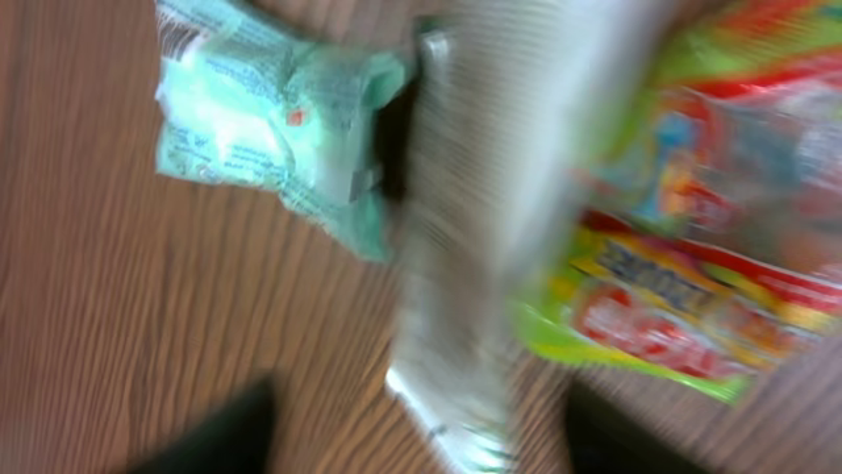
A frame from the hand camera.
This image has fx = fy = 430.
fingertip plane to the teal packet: 7.1 cm
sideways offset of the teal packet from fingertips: left 4.8 cm
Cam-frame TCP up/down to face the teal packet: up
